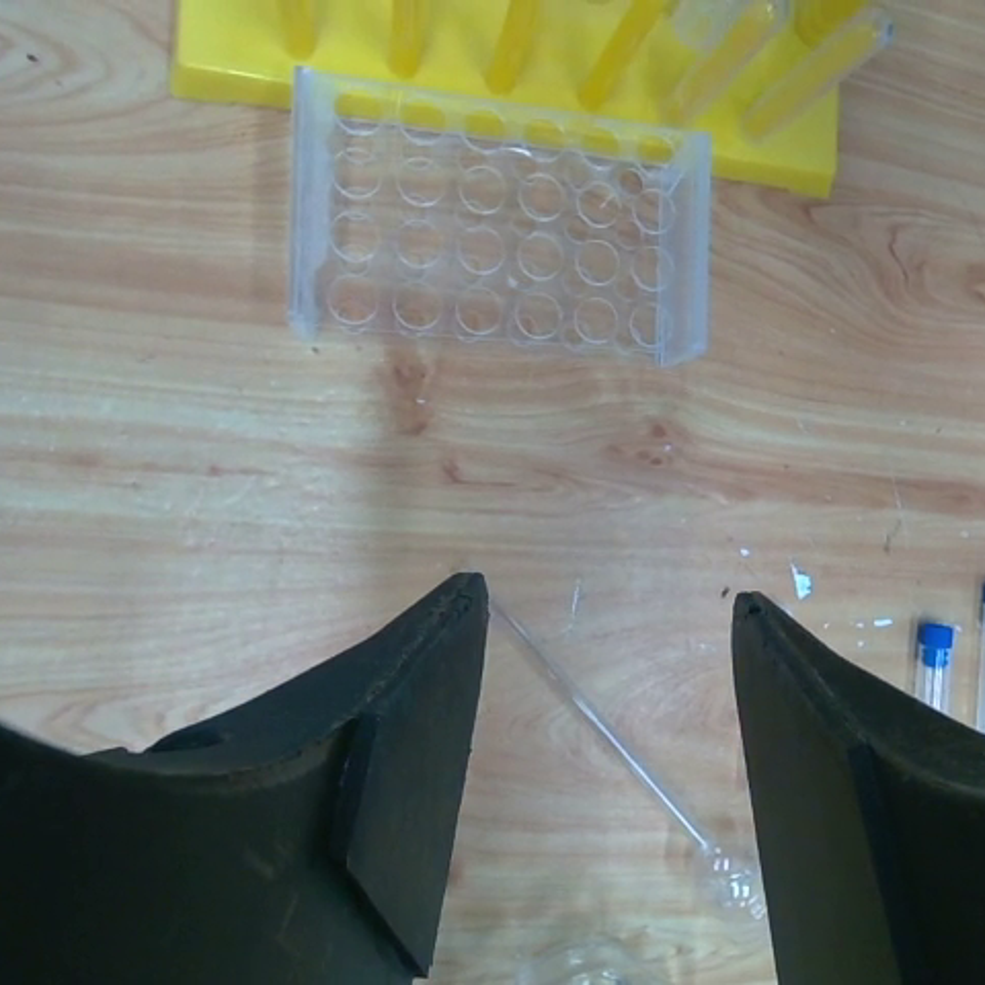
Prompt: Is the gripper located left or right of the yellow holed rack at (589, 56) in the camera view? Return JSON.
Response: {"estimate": "right"}

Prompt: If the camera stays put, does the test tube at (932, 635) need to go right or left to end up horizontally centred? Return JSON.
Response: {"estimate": "left"}

